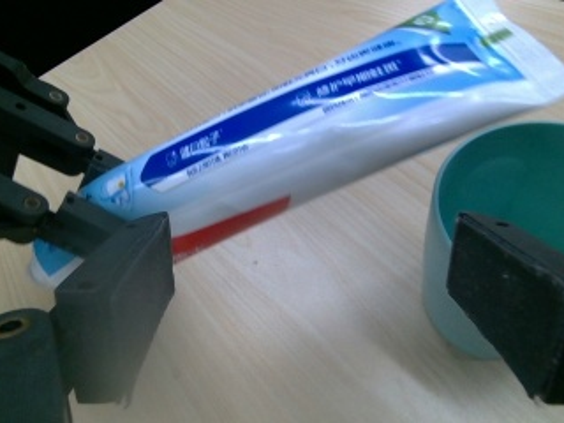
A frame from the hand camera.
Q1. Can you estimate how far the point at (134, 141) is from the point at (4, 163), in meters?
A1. 0.211 meters or so.

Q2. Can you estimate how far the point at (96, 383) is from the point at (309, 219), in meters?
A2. 0.216 meters or so.

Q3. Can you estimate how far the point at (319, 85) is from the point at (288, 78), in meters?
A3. 0.254 meters or so.

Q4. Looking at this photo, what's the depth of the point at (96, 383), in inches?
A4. I'd say 2.6 inches.

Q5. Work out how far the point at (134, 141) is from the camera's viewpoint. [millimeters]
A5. Depth: 361 millimeters.

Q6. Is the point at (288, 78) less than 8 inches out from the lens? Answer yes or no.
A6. No.

